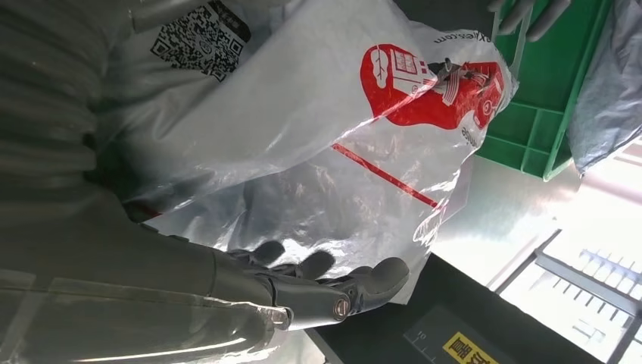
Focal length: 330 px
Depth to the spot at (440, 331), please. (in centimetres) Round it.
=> around 28 cm
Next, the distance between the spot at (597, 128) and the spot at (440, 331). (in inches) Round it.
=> around 10 in
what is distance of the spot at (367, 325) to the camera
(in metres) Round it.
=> around 0.29 m
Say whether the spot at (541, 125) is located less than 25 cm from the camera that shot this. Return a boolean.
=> false
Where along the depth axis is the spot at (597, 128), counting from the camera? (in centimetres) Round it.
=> around 33 cm
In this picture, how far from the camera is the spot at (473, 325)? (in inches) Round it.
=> around 11 in
